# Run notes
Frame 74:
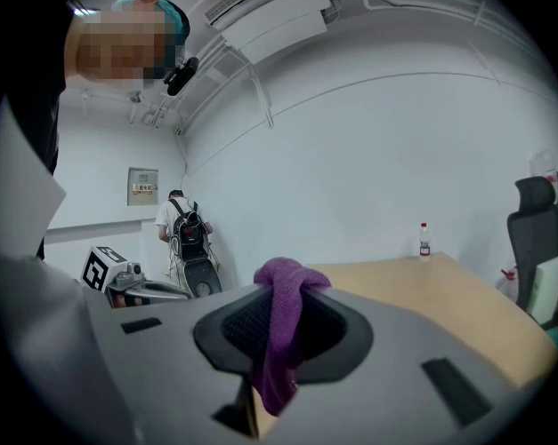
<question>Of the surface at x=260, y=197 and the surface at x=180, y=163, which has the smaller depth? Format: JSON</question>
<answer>{"answer": "surface at x=260, y=197"}</answer>
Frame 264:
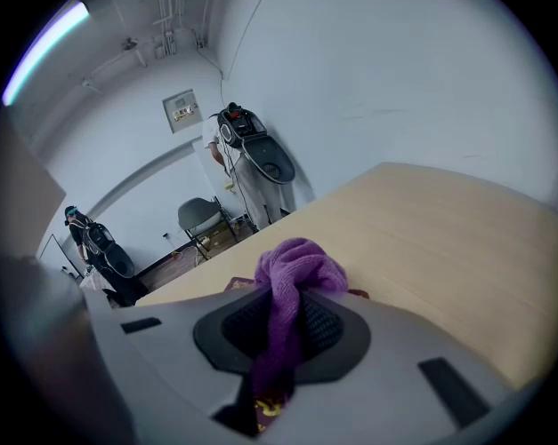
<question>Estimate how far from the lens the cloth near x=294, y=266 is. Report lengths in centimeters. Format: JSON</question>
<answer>{"answer_cm": 10}</answer>
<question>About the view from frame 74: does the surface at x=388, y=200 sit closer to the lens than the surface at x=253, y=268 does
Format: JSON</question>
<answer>{"answer": true}</answer>
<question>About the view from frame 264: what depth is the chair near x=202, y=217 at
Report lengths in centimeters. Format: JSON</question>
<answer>{"answer_cm": 130}</answer>
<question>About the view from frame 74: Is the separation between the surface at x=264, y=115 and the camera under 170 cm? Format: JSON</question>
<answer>{"answer": true}</answer>
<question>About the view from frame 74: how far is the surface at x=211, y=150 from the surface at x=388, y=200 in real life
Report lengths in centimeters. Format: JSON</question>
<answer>{"answer_cm": 208}</answer>
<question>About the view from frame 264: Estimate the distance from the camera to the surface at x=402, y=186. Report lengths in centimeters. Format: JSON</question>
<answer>{"answer_cm": 28}</answer>
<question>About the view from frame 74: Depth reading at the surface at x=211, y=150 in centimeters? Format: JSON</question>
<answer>{"answer_cm": 163}</answer>
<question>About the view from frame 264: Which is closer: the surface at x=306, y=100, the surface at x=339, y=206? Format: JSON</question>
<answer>{"answer": "surface at x=339, y=206"}</answer>
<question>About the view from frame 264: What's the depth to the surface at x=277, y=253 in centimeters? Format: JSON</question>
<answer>{"answer_cm": 11}</answer>
